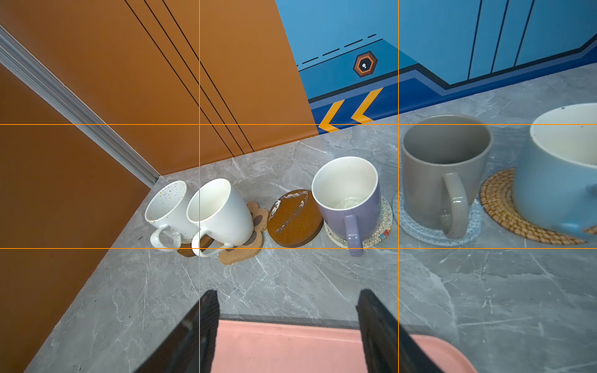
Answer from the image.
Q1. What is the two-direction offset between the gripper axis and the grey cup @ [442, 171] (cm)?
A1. Jog 15.2 centimetres right and 0.2 centimetres up.

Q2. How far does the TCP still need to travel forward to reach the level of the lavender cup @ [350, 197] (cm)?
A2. Roughly 23.4 centimetres ahead of the tips.

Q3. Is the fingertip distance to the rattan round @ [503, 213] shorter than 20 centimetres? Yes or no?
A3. no

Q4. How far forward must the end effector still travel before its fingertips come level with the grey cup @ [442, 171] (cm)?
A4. 12.5 centimetres or so.

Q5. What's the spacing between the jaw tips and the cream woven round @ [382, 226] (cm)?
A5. About 25.4 centimetres.

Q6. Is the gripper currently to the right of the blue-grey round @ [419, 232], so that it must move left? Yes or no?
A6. no

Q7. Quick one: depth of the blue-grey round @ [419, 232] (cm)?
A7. Its depth is about 28.2 centimetres.

